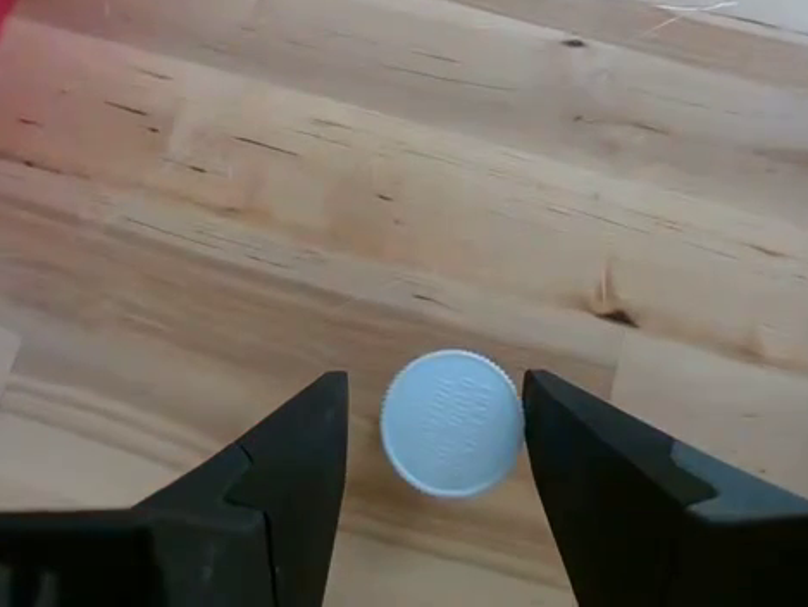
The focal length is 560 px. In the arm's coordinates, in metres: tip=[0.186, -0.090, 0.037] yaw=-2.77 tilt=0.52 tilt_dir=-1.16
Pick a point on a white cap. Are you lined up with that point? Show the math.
White cap: pixel (453, 416)
Spot straight below the gripper: (446, 392)
Error right in the image ≈ 0.000 m
Error up in the image ≈ -0.004 m
Image right, in the arm's axes = (cos(yaw), sin(yaw)) = (cos(-2.77), sin(-2.77)) = (-0.932, -0.363)
Image up, in the arm's axes = (-sin(yaw), cos(yaw)) = (0.363, -0.932)
Move = error right × image right + error up × image up = 0.000 × (-0.932, -0.363) + (-0.004) × (0.363, -0.932) = (-0.001, 0.004) m
Goal = tip + move = (0.186, -0.090) + (-0.001, 0.004) = (0.185, -0.086) m
Length of the move = √((-0.001)² + 0.004²) = 0.004 m
Lined up (within 0.02 m)? 0.004 < 0.02, so yes
